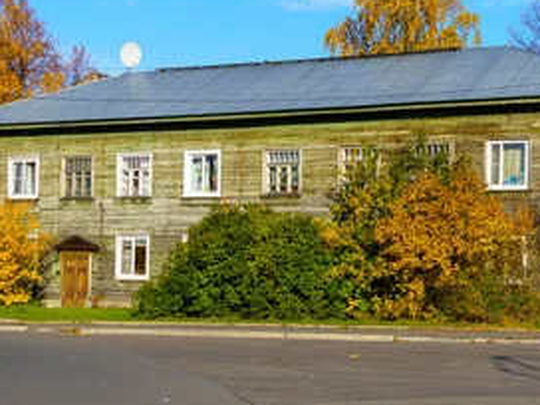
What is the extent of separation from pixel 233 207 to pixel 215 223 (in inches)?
46.1

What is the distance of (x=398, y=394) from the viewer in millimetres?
13744

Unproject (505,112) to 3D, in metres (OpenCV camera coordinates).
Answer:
(7.52, -2.89, 31.89)

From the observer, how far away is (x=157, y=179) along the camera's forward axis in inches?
1513

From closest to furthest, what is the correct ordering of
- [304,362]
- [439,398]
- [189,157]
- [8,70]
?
[439,398]
[304,362]
[189,157]
[8,70]

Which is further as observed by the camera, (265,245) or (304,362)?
(265,245)

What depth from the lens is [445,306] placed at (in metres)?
28.6

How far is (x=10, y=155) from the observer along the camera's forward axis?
137ft

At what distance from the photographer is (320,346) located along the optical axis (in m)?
22.2

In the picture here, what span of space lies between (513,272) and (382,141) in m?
7.35

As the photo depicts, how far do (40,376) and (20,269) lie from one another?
21029 mm

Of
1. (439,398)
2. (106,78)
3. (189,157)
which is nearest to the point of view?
(439,398)

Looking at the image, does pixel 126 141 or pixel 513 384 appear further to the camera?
pixel 126 141

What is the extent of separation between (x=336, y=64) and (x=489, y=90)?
9.10 metres

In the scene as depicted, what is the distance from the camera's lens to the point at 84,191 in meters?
40.0

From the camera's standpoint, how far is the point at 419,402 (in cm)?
1294

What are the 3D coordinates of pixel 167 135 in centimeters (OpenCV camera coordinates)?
(-380, -249, 3841)

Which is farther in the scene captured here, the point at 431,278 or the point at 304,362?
the point at 431,278

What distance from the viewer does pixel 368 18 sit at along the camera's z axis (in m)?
51.2

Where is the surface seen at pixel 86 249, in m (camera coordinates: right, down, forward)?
(-6.89, 1.77, 38.87)

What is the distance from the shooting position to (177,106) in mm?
38769

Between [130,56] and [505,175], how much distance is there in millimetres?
20929

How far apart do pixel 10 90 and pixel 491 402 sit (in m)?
45.4
